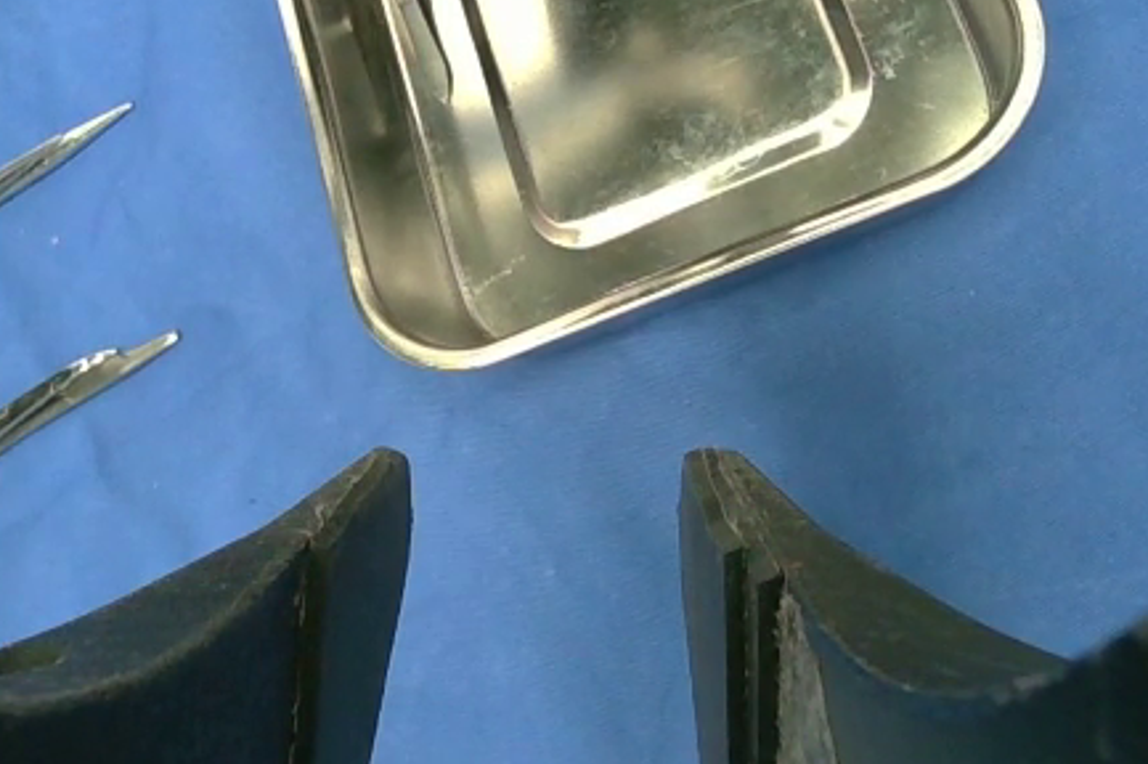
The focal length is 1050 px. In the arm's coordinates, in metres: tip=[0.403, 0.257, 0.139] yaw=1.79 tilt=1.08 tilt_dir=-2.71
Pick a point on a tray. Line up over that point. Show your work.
Tray: at (735, 27)
Going straight down, the gripper lands at: (718, 487)
Error right in the picture ≈ 0.007 m
Error up in the picture ≈ 0.116 m
Picture right, in the arm's axes = (cos(yaw), sin(yaw)) = (cos(1.79), sin(1.79)) = (-0.217, 0.976)
Picture up, in the arm's axes = (-sin(yaw), cos(yaw)) = (-0.976, -0.217)
Move = error right × picture right + error up × picture up = 0.007 × (-0.217, 0.976) + 0.116 × (-0.976, -0.217) = (-0.115, -0.018) m
New position = tip + move = (0.403, 0.257) + (-0.115, -0.018) = (0.288, 0.239) m
Length of the move = √((-0.115)² + (-0.018)²) = 0.116 m
Lined up to begin with (within 0.02 m)? 0.116 ≥ 0.02, so no
